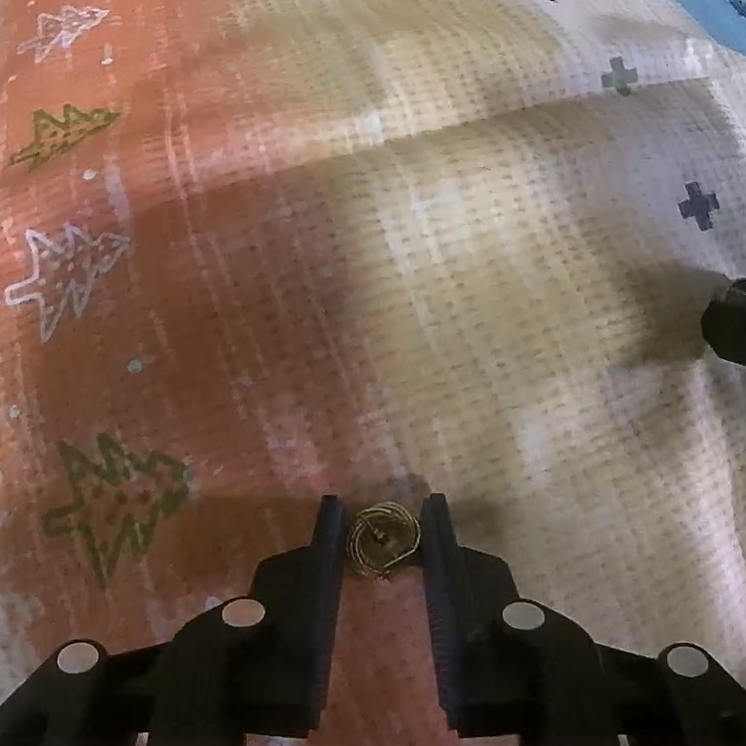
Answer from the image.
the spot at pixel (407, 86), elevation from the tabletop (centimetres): 0.0
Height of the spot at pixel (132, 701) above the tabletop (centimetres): 5.3
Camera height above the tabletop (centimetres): 12.5
